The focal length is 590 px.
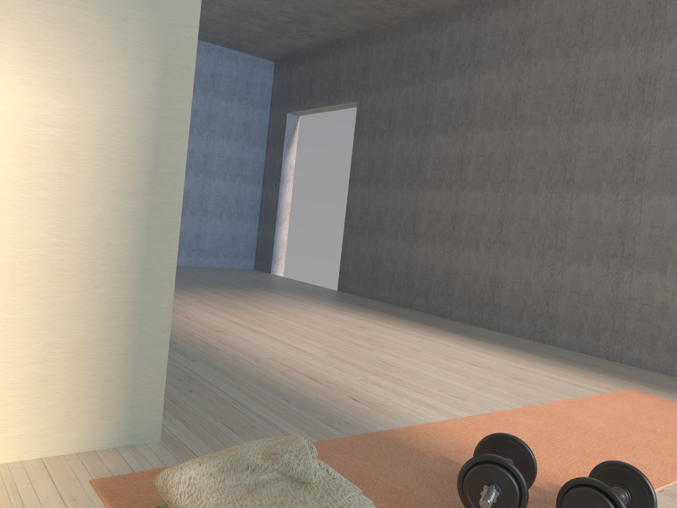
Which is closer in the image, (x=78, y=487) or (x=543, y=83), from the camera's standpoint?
(x=78, y=487)

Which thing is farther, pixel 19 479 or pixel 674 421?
pixel 674 421

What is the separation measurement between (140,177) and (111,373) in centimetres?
57

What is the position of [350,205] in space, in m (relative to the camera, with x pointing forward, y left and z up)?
(6.29, -0.13, 0.52)

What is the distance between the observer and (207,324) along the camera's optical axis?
3.71 metres

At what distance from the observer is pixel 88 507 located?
1358 mm

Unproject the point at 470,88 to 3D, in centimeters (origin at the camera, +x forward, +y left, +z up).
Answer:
(505, -114, 142)

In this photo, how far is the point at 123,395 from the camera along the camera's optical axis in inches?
67.1

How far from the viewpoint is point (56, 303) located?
157cm

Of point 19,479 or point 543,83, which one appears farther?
point 543,83

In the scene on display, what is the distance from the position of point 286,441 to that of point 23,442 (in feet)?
2.49

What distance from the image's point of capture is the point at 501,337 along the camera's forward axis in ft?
14.6

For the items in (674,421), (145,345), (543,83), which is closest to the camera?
(145,345)

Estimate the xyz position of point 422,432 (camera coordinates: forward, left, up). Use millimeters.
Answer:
(2108, -303, -643)

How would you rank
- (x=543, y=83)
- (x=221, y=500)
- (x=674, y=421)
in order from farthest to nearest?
(x=543, y=83)
(x=674, y=421)
(x=221, y=500)

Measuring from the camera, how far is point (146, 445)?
68.6 inches

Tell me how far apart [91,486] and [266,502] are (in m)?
0.58

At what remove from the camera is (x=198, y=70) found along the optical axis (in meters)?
7.16

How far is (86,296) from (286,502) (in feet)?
2.75

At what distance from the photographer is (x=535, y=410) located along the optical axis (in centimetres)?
255

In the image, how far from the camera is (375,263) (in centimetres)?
591

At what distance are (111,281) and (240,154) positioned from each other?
615 centimetres

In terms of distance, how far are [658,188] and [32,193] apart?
3631 mm
